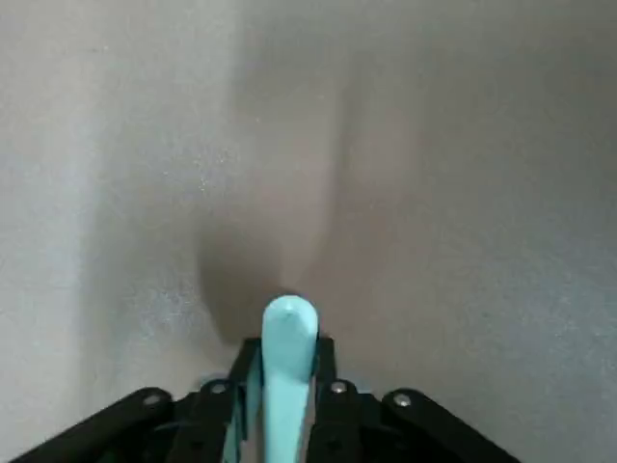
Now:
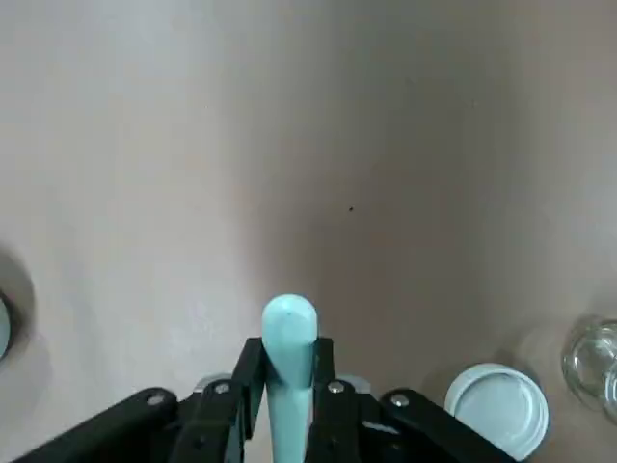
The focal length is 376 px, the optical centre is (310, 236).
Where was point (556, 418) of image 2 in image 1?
out of view
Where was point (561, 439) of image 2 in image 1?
out of view
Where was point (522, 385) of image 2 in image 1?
out of view
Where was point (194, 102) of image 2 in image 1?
out of view
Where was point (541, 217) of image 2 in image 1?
out of view
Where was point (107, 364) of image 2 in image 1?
[112, 99]
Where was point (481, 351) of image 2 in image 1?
out of view
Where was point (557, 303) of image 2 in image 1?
out of view
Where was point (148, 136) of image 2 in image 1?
out of view
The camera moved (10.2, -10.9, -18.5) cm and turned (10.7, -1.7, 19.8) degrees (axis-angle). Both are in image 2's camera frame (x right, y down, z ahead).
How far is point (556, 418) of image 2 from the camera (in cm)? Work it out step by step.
In image 1: out of view, so can't triangulate
Depth ≈ 33.7 cm
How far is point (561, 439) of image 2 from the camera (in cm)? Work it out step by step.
In image 1: out of view, so can't triangulate
Depth ≈ 33.8 cm
